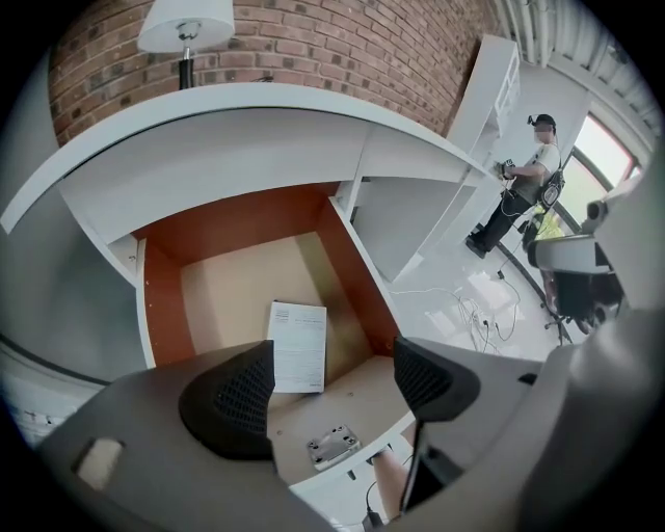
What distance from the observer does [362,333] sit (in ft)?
0.884

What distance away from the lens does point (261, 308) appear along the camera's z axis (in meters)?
0.235

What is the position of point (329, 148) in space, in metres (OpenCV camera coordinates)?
(-0.007, -0.128, 0.150)

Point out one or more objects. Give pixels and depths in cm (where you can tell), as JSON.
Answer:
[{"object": "person", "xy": [524, 176]}, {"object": "white printed leaflet", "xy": [297, 346], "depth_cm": 21.2}, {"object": "open drawer", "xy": [160, 302]}, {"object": "small metal plate", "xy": [334, 446]}, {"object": "white lamp", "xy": [187, 21]}, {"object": "brick wall", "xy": [311, 41]}]

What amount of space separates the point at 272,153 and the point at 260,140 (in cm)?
1.7

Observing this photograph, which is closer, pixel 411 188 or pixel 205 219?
pixel 205 219

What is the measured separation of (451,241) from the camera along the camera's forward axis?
134.1 centimetres

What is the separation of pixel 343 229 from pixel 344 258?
0.049m

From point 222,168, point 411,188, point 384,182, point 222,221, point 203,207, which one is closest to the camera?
point 222,168

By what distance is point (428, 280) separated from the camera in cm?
101.5

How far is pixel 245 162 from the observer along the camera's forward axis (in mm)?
117

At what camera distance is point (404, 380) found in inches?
2.76

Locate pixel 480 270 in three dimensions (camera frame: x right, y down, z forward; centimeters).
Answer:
(147.3, 7.3, 127.1)

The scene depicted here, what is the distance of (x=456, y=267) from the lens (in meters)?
1.181

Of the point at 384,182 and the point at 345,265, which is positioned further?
the point at 384,182

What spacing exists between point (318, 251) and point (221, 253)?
18.1 centimetres

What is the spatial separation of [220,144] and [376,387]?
293mm

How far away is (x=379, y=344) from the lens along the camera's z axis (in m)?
0.237
